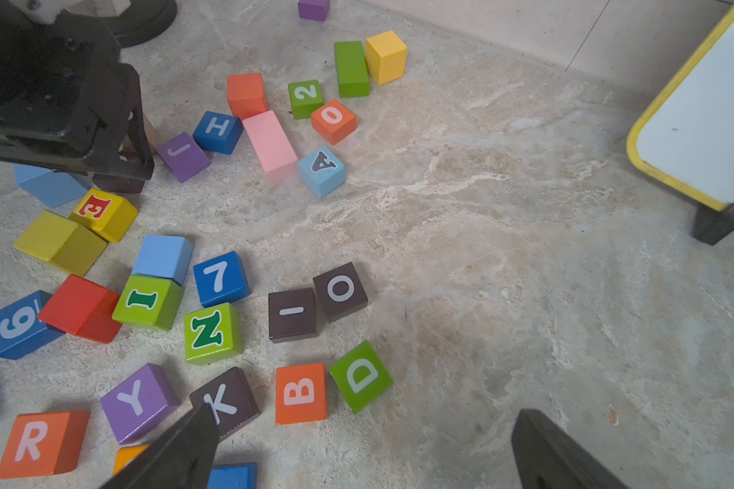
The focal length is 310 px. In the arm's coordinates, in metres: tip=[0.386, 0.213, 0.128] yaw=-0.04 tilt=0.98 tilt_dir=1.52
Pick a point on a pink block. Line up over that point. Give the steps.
Pink block: pixel (270, 144)
Spot straight below the gripper: (360, 430)
Offset right in the image ~ -0.080 m
Offset up in the image ~ 0.201 m
Image right, in the arm's axes = (cos(yaw), sin(yaw)) = (cos(-0.04), sin(-0.04)) = (0.999, -0.040)
Image up, in the arm's axes = (-sin(yaw), cos(yaw)) = (0.040, 0.999)
Move = offset right * image right + offset up * image up = -0.080 * (0.999, -0.040) + 0.201 * (0.040, 0.999) = (-0.072, 0.204) m
Target = tip + move = (0.386, 0.213) + (-0.072, 0.204) = (0.314, 0.417) m
Length of the move = sqrt((-0.072)**2 + 0.204**2) = 0.216 m
Lined up to begin with (within 0.02 m)? 0.216 >= 0.02, so no
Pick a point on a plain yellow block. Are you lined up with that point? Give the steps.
Plain yellow block: pixel (58, 240)
Spot straight below the gripper: (360, 430)
Offset right in the image ~ -0.206 m
Offset up in the image ~ 0.104 m
Image right, in the arm's axes = (cos(yaw), sin(yaw)) = (cos(-0.04), sin(-0.04)) = (0.999, -0.040)
Image up, in the arm's axes = (-sin(yaw), cos(yaw)) = (0.040, 0.999)
Move = offset right * image right + offset up * image up = -0.206 * (0.999, -0.040) + 0.104 * (0.040, 0.999) = (-0.202, 0.112) m
Target = tip + move = (0.386, 0.213) + (-0.202, 0.112) = (0.184, 0.325) m
Length of the move = sqrt((-0.202)**2 + 0.112**2) = 0.231 m
Lined up (within 0.02 m)? 0.231 >= 0.02, so no
